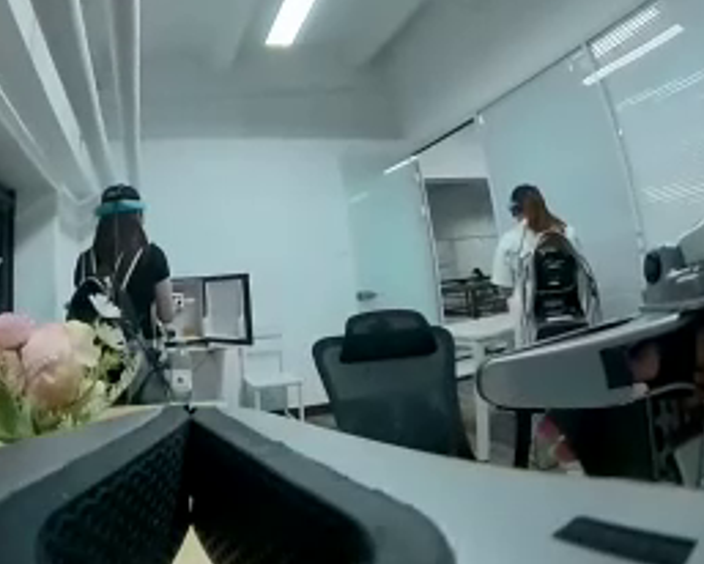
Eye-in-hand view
Q1. which of the spot at pixel (78, 1) and the flowers at (34, 368) does the camera see from farther away
[A] the flowers at (34, 368)
[B] the spot at pixel (78, 1)
A1. [B]

Q2. Is the person at (116, 275) set back farther from the camera than the spot at pixel (497, 1)?
[A] Yes
[B] No
A2. [B]

Q3. Distance from camera to the spot at pixel (4, 138): does it exceed 2ft?
[A] Yes
[B] No
A3. [A]

Q4. Say which is nearer to the lens: the spot at pixel (505, 171) or the spot at pixel (152, 297).
[A] the spot at pixel (505, 171)
[B] the spot at pixel (152, 297)
A4. [B]

Q5. In this picture, how far from the camera is the spot at pixel (343, 203)?
[A] 13.4ft
[B] 8.8ft
[C] 5.8ft
[D] 20.3ft
A5. [A]

Q6. Can you estimate how far the person at (116, 275) is from the flowers at (34, 368)?
[A] 2.9ft
[B] 4.1ft
[C] 2.0ft
[D] 5.9ft
A6. [B]

Q7. Find the distance between the spot at pixel (486, 236) and the camera.
[A] 8.0ft
[B] 16.0ft
[C] 63.2ft
[D] 31.7ft
A7. [B]

